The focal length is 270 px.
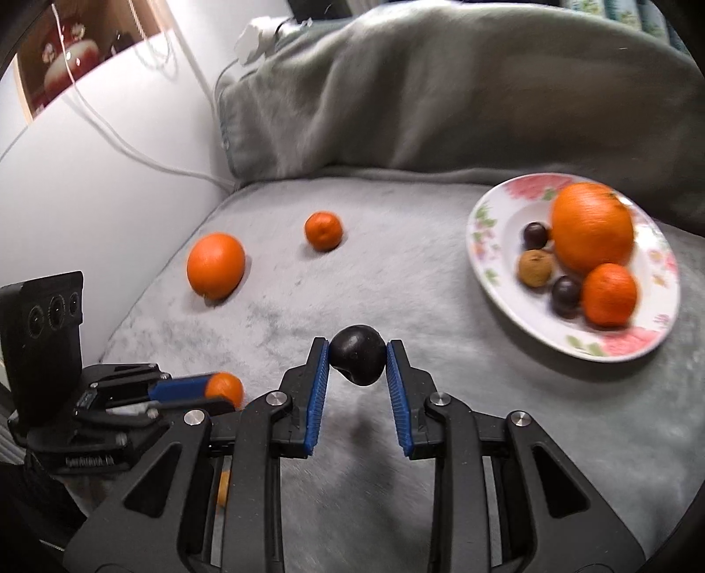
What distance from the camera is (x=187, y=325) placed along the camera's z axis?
0.833ft

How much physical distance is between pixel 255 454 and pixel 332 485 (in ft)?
0.32

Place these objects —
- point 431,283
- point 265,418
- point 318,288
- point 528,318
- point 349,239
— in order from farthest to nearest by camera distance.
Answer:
point 349,239 → point 318,288 → point 431,283 → point 528,318 → point 265,418

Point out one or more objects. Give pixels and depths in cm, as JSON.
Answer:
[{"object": "dark plum", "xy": [358, 360], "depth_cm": 11.1}]

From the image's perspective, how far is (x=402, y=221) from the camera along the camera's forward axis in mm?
252

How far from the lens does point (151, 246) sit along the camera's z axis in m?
0.36

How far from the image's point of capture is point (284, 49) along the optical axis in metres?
0.23

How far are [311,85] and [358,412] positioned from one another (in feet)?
1.08

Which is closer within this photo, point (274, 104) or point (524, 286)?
point (524, 286)

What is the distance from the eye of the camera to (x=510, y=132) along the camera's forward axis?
0.20 metres

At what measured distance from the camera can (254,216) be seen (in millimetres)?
369

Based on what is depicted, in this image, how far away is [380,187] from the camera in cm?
31.0

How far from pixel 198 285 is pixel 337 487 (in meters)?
0.22

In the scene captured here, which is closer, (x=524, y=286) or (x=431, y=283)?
(x=524, y=286)

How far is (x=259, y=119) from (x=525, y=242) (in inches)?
15.73

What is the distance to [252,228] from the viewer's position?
34.8cm

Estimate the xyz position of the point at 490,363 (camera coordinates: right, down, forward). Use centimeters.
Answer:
(8.0, 5.0, 13.9)

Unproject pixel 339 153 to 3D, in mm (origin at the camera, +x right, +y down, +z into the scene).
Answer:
(-21, -168, 339)
